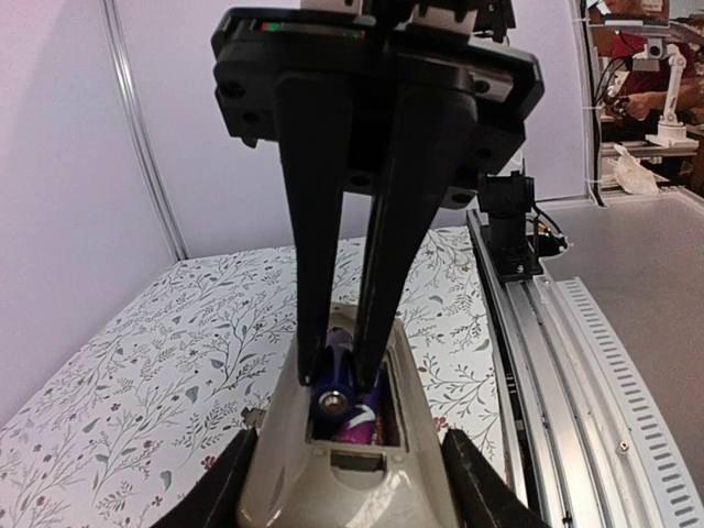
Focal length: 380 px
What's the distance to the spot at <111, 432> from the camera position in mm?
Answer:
369
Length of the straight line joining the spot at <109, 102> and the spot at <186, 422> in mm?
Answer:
761
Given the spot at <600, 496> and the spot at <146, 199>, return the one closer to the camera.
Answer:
spot at <600, 496>
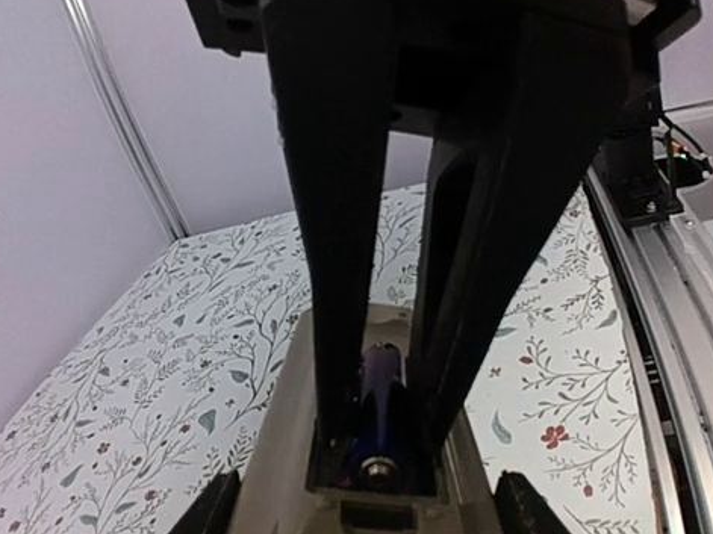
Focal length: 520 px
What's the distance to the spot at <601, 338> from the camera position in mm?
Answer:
362
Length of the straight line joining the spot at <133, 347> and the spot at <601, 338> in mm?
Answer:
542
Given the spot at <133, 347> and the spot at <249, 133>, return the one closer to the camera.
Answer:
spot at <133, 347>
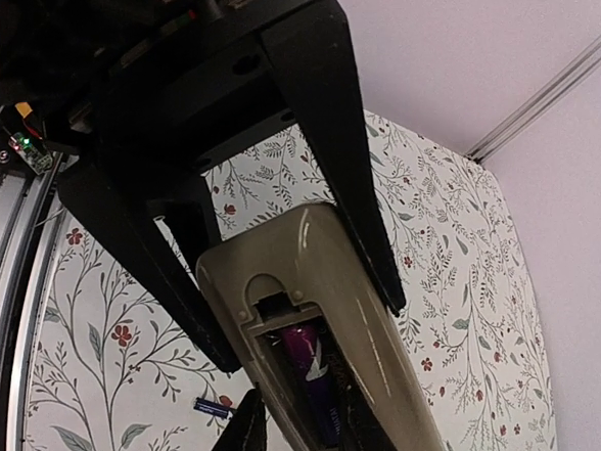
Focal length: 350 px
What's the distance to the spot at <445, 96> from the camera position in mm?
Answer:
588
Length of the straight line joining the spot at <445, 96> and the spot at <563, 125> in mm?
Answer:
252
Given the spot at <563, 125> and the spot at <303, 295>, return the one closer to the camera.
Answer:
spot at <303, 295>
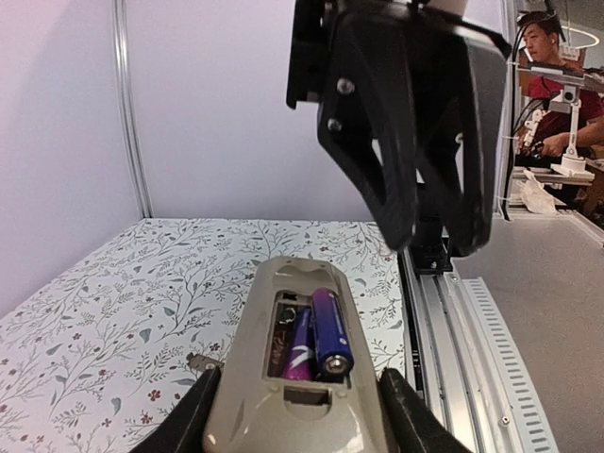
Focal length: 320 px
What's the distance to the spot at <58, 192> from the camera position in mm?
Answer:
601
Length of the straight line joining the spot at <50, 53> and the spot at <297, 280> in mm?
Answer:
809
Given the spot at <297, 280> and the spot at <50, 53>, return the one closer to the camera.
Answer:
spot at <297, 280>
